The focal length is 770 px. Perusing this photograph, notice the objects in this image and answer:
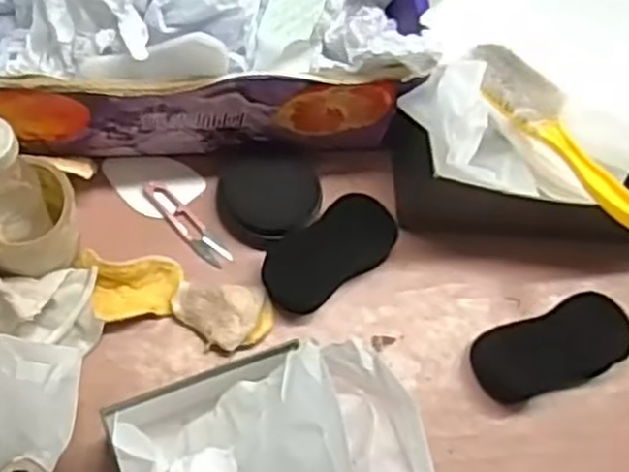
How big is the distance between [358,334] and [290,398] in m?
0.169

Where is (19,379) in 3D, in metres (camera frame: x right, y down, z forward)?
(-0.210, 0.103, 0.524)

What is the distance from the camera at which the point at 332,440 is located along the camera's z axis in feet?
1.721

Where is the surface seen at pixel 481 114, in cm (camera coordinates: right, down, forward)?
(13.2, -10.2, 67.7)

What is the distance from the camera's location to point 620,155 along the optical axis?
0.748 meters

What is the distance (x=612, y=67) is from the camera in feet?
2.575

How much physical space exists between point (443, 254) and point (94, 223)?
320 mm

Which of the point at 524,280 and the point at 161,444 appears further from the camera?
the point at 524,280

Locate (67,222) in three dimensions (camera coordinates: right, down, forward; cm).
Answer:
(-20.2, -1.1, 60.2)

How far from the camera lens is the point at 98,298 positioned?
64.5 centimetres

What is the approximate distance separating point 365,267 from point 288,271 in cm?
7.2

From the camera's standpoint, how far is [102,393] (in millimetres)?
630

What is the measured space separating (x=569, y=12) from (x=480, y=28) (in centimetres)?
8.3

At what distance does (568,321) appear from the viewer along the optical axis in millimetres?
706

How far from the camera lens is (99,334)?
2.058 feet

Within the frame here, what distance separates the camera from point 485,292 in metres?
0.732

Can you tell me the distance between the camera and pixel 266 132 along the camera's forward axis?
704mm

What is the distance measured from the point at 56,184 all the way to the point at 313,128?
234 mm

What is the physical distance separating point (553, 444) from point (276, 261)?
0.268m

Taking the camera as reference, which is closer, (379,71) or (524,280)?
(379,71)
